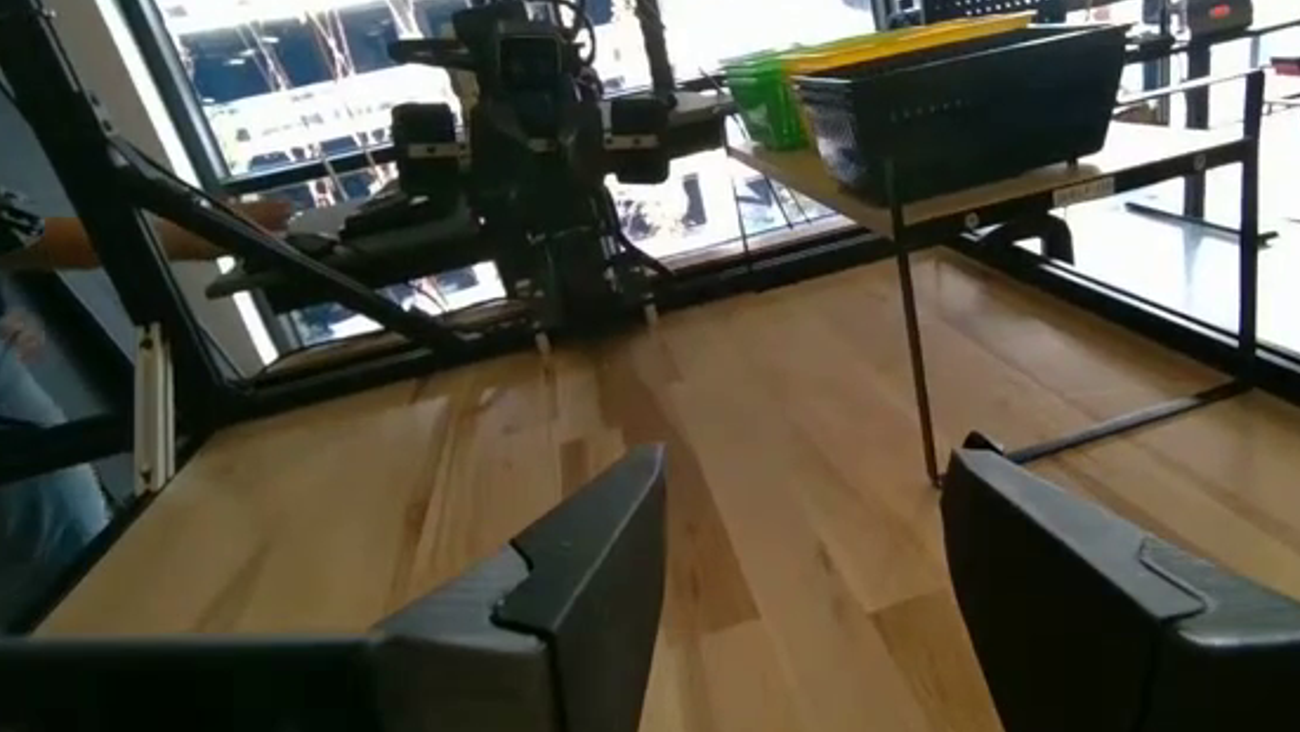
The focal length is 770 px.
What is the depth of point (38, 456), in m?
0.710
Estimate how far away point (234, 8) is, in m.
3.406
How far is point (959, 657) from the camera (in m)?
0.301
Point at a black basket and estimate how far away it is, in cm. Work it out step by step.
Pixel: (937, 119)
Opposite edges: (959, 52), (986, 181)
Size in pixels = √((986 - 959)² + (181 - 52)²) = 132 px
True size ≈ 6.4 cm
Distance from the camera = focal length · true size / size in pixels = 770 · 6.4 / 132 = 37.3 cm
